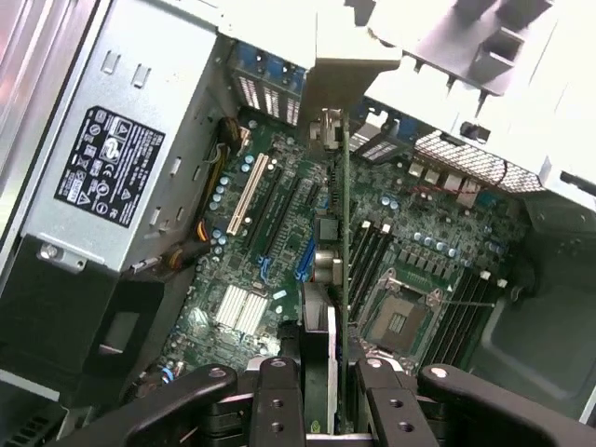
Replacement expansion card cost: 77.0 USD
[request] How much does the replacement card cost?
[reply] The replacement expansion card costs 77.0 USD.
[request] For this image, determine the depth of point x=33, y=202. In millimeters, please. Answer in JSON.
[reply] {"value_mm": 229}
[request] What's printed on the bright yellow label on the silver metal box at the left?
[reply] The label is black, not yellow, and it has white text and warning symbols.
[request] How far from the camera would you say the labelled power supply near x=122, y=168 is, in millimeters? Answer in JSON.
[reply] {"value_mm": 229}
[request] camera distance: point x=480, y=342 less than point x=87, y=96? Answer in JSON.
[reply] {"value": false}
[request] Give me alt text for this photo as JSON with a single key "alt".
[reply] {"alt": "Wrist camera view of a black gripper holding a circuit card upright over a green motherboard inside an open computer case"}
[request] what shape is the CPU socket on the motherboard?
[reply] It's roughly square.
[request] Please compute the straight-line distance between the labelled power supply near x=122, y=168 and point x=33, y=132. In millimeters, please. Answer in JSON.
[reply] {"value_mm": 58}
